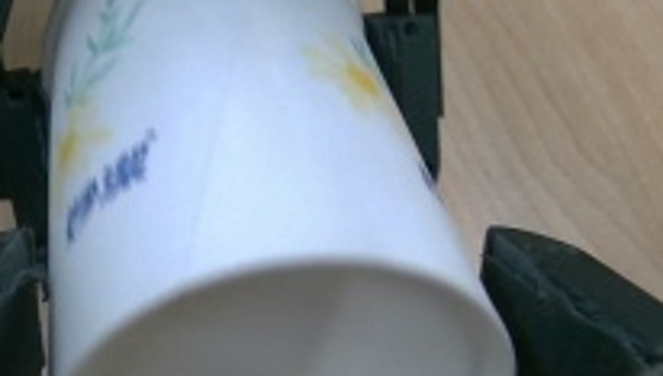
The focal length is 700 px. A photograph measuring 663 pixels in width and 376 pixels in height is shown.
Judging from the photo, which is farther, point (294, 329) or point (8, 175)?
point (8, 175)

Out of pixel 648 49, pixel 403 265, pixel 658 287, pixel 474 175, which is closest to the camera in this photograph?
pixel 403 265

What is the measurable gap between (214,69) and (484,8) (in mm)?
236

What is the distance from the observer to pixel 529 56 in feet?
0.914

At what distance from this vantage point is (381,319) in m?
0.072

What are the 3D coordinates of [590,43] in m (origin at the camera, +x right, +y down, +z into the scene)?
(0.093, -0.052, 0.282)

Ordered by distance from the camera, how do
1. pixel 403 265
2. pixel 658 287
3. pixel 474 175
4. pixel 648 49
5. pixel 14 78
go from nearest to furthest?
pixel 403 265, pixel 14 78, pixel 658 287, pixel 474 175, pixel 648 49

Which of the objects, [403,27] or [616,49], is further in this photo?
[616,49]

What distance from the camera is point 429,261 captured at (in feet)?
0.235

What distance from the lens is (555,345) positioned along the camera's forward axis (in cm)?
7.8

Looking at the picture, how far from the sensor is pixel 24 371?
0.252ft

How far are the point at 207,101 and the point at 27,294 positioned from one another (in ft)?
0.105

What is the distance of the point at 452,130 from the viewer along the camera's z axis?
0.840 feet

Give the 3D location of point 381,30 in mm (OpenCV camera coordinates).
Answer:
(7, -24, 114)

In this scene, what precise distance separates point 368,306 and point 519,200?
176mm

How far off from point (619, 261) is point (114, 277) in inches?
7.44

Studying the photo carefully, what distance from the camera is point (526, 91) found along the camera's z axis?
0.267 m

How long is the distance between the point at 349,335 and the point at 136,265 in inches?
0.89

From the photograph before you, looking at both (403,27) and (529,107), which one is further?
(529,107)

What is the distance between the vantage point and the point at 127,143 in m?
0.074

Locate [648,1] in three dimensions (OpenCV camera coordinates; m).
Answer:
(0.117, -0.070, 0.296)

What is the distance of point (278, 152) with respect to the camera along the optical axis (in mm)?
72
